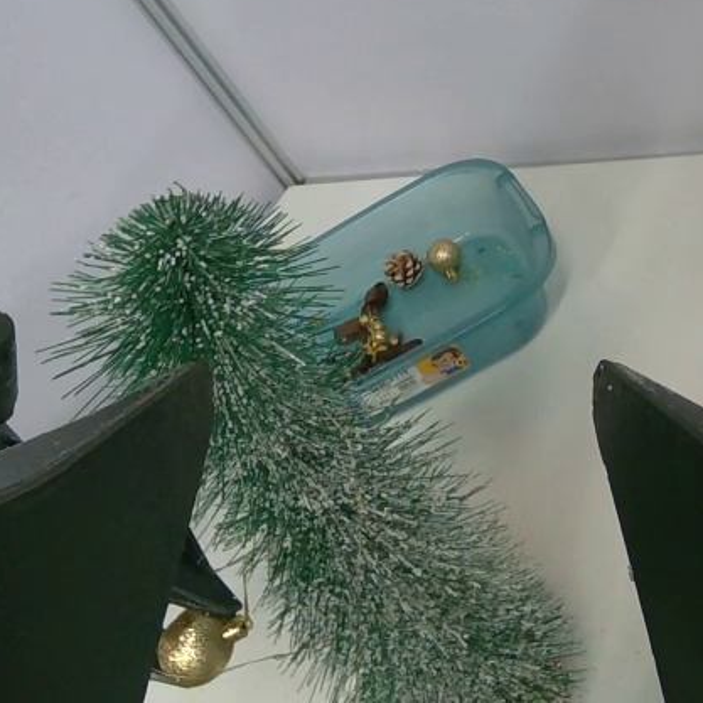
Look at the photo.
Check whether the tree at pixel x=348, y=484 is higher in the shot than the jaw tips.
No.
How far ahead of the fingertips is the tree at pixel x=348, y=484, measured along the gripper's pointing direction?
Still 0.021 meters.
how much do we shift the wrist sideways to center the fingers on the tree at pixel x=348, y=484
Approximately 0.020 meters to the left.
